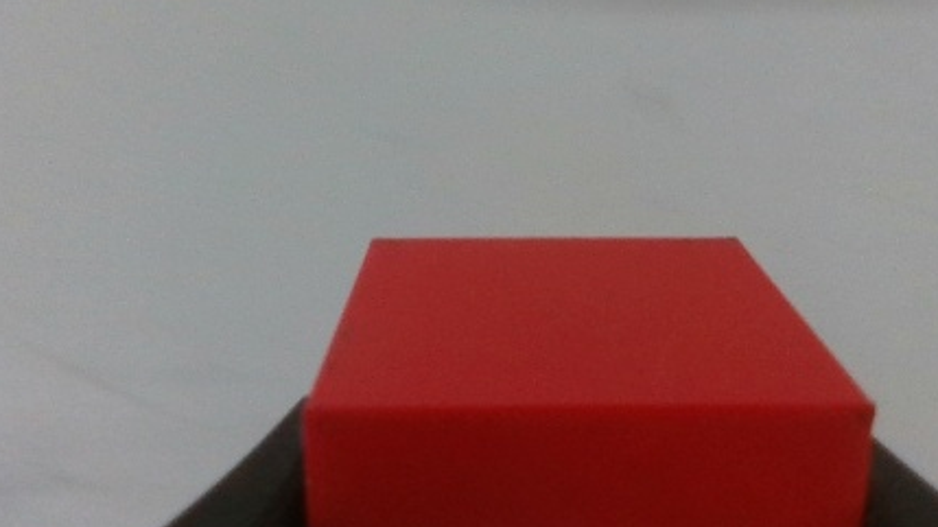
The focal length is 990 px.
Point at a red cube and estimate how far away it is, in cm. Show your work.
Location: (582, 410)
Edges: (305, 422), (871, 422)
Span in pixels = 871 − 305 = 566 px
True span ≈ 6.0 cm
Depth = focal length × true span / span in pixels = 990 × 6.0 / 566 = 10.5 cm
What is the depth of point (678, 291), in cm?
13.3
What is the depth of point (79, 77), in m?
0.22
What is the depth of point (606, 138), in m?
0.22
